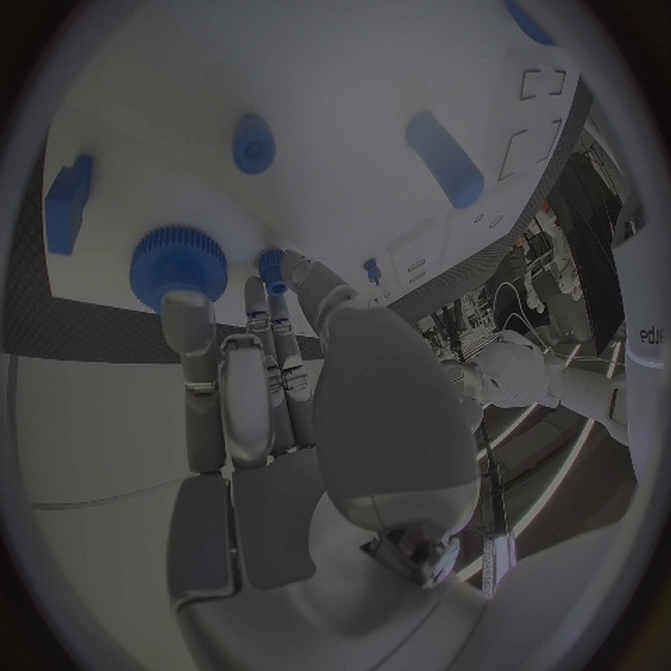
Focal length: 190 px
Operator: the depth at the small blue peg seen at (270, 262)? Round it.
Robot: It's about 5 in away.
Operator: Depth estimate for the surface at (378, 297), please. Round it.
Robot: About 11 in from the camera.
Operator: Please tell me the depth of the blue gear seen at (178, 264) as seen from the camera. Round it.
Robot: It's roughly 3 in from the lens.
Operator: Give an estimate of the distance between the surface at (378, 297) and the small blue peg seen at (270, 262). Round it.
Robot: That's roughly 7 in.
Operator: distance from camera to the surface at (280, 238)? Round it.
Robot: Estimated at 5 in.
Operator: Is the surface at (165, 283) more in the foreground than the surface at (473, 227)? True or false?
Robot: true
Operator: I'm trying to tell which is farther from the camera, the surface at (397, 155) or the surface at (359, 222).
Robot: I think the surface at (359, 222).
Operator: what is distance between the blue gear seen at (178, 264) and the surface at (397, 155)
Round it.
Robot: It comes to 5 in.
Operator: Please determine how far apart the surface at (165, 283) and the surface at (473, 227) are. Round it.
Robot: Approximately 11 in.
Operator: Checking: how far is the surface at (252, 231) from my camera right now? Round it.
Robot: I'd say 4 in.
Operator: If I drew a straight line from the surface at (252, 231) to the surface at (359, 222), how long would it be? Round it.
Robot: I get 3 in.
